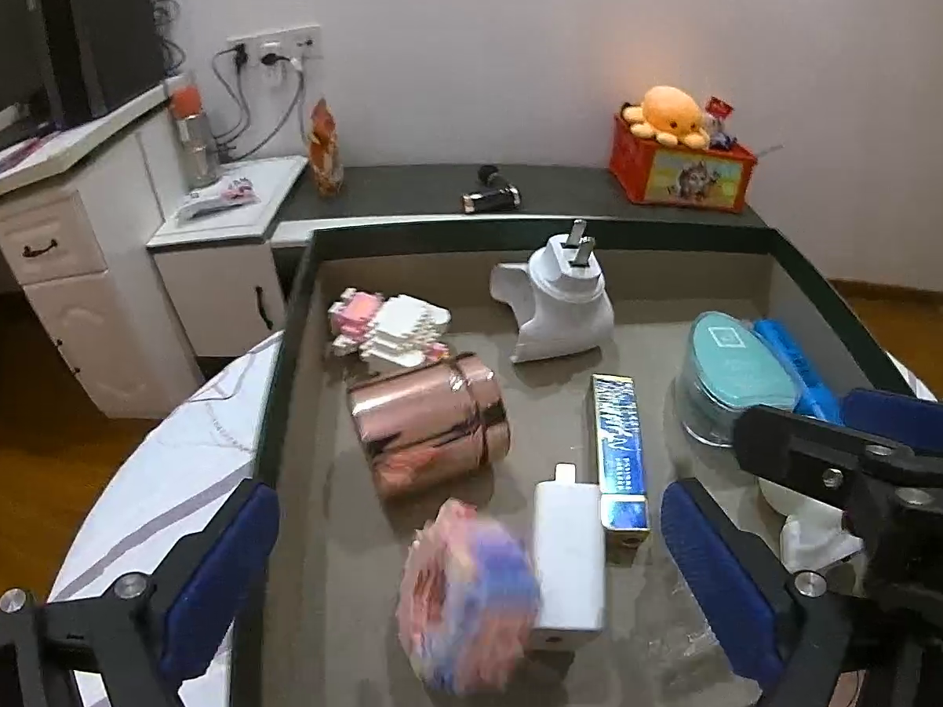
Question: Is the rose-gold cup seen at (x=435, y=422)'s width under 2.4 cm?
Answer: no

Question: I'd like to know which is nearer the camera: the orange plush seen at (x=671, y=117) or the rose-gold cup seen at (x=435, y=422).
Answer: That's the rose-gold cup.

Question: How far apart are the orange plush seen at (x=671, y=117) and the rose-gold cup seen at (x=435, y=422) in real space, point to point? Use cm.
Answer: Straight line: 104.3 cm.

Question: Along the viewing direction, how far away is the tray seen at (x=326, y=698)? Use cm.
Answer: Roughly 12.8 cm from the viewpoint.

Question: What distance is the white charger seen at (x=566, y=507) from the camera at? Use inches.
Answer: I'd estimate 5.7 in.

